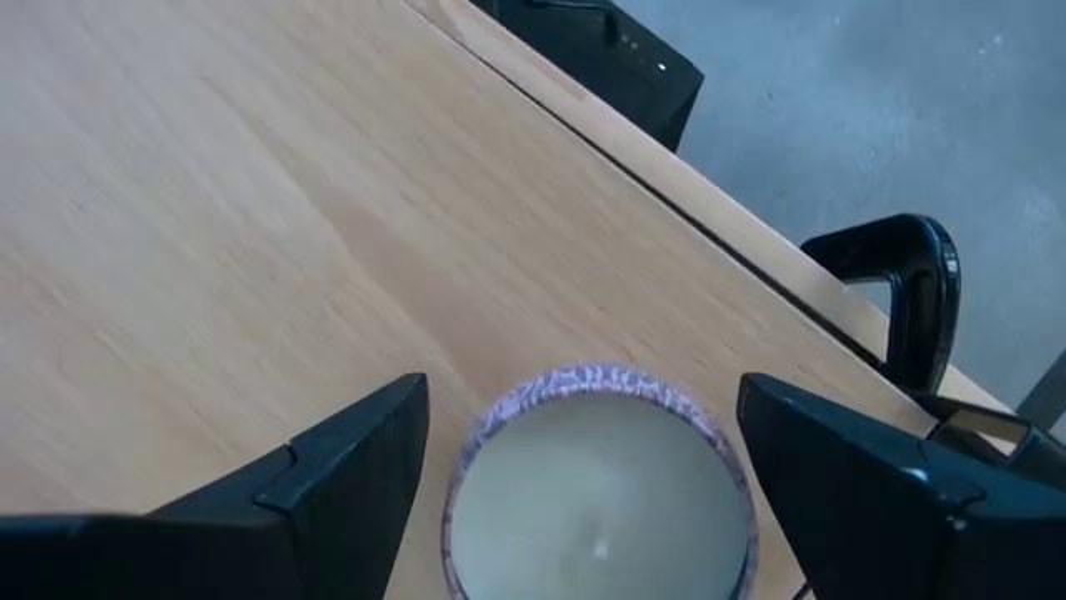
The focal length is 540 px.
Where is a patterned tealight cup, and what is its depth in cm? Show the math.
Position in the image: (597, 507)
Opposite edges: (453, 482), (745, 482)
Span in the image = 745 - 453 = 292 px
Physical span ≈ 5.3 cm
Distance = focal length · physical span / span in the image = 540 · 5.3 / 292 = 9.8 cm
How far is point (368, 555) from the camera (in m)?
0.078
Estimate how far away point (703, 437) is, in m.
0.094
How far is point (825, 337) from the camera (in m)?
0.132
